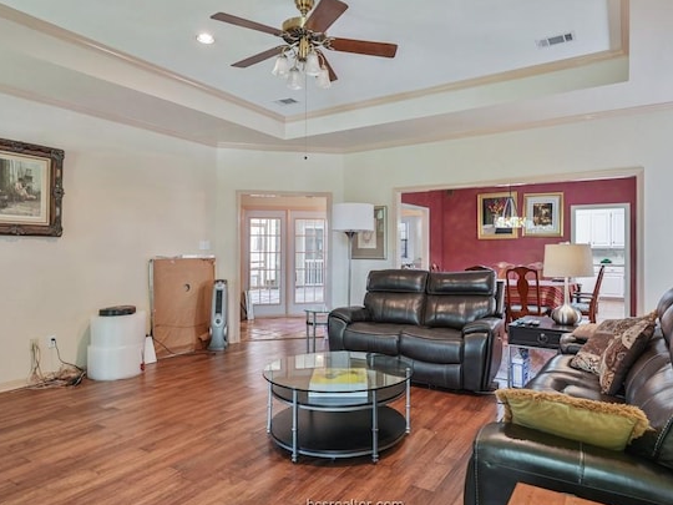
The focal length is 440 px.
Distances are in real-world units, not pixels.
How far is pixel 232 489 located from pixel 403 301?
271 centimetres

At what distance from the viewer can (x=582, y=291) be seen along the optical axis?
29.8 ft

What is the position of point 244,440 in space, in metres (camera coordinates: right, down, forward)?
(-0.59, 1.23, 2.90)

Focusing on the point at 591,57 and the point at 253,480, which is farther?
the point at 591,57

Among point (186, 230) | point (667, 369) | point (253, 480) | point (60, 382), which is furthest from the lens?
point (186, 230)

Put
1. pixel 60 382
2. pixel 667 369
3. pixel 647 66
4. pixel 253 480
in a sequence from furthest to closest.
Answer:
pixel 60 382, pixel 647 66, pixel 253 480, pixel 667 369

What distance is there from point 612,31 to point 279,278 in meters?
6.40

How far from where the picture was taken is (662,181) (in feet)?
13.7

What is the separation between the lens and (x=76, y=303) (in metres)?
4.56

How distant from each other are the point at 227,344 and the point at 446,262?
5826 millimetres

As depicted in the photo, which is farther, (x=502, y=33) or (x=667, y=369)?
(x=502, y=33)

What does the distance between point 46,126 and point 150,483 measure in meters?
3.56

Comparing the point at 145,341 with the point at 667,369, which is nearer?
the point at 667,369

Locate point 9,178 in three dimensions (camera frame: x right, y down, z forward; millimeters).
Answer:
(-2892, -651, 4049)

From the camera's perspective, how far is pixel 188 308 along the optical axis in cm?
556

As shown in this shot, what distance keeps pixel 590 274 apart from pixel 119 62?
4.30 metres

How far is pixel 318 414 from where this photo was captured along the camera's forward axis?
10.2ft

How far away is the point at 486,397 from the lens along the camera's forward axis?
12.0ft

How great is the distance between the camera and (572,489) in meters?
1.35

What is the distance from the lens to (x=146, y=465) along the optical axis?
2590 millimetres

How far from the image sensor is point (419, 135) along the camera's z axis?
17.7 feet

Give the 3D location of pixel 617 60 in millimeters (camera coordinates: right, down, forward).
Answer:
(2350, -1604, 3602)

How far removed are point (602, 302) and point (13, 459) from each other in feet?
32.4
